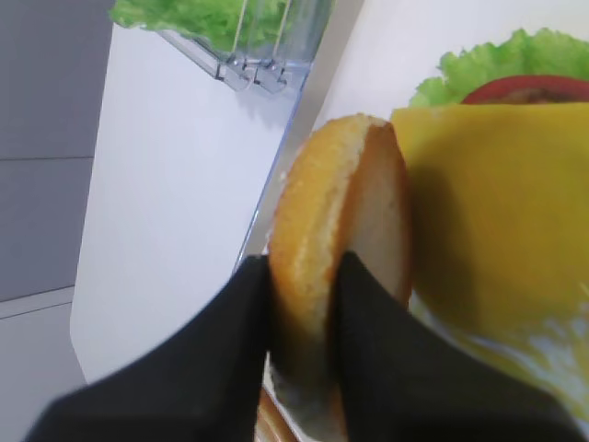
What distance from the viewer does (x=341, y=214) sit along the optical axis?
10.4 centimetres

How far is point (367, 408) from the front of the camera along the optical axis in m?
0.07

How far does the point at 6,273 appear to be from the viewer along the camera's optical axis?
79.4 centimetres

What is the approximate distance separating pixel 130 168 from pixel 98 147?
9.1cm

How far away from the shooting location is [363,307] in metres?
0.09

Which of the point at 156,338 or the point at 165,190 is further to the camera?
the point at 156,338

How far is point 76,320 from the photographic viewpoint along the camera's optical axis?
2.291 ft

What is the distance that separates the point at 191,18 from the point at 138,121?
0.27m

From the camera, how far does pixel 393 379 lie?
0.203 feet

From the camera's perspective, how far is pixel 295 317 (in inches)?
3.92

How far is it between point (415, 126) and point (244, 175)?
0.20m

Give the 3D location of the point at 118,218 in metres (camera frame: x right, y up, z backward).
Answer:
(-0.205, -0.021, -0.525)

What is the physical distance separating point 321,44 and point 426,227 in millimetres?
121

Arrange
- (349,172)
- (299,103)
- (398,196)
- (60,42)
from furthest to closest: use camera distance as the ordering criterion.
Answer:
(60,42), (299,103), (398,196), (349,172)

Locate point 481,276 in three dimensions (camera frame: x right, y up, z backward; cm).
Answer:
(5.5, -2.2, -13.3)

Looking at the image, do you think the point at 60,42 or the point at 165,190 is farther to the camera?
the point at 60,42

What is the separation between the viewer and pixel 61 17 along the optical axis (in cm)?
64.1
